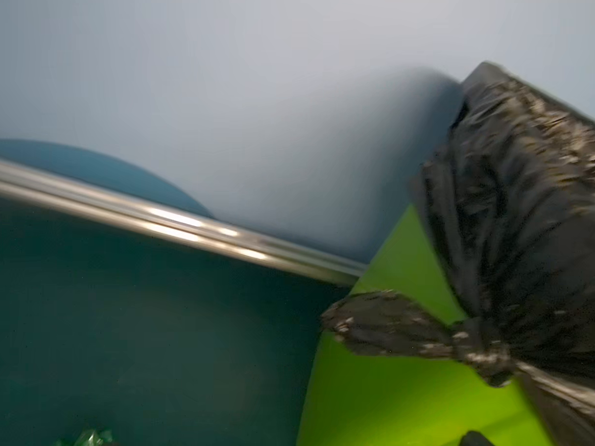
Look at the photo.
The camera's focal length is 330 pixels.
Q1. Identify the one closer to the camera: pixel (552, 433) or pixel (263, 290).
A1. Pixel (552, 433)

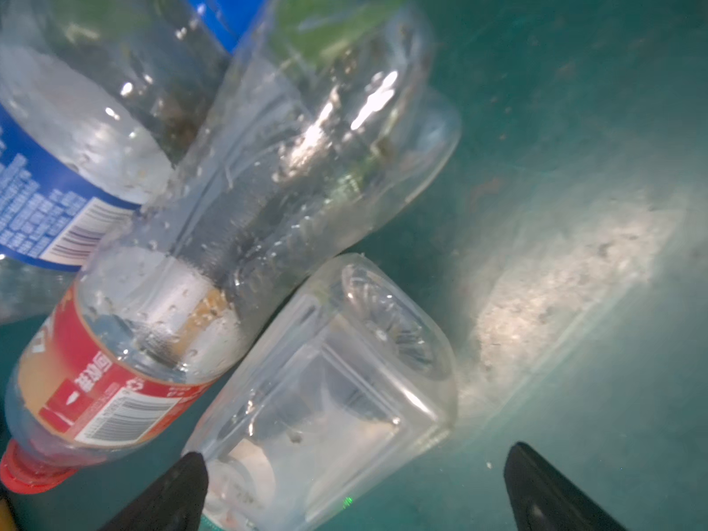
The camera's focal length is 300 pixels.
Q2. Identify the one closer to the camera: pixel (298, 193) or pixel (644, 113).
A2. Pixel (298, 193)

